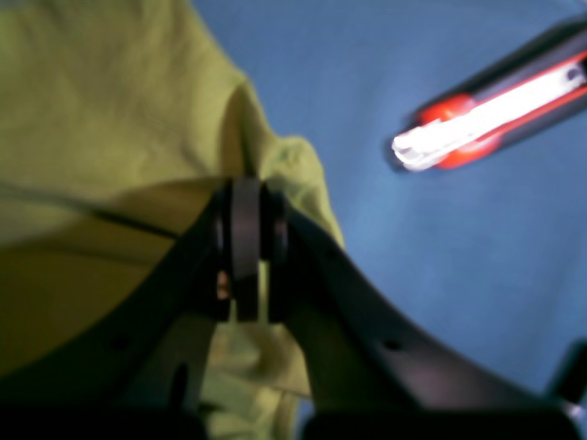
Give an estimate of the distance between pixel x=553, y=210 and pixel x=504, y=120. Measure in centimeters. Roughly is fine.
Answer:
7 centimetres
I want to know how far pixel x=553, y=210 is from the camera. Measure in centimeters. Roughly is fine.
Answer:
20 centimetres
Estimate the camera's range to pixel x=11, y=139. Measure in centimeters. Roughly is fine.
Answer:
12 centimetres
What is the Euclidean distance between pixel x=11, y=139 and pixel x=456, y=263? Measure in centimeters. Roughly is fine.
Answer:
22 centimetres
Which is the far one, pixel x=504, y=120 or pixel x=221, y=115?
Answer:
pixel x=504, y=120
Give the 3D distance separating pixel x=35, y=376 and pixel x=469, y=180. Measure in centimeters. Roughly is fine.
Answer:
19 centimetres
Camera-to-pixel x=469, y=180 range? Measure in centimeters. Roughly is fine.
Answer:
18 centimetres
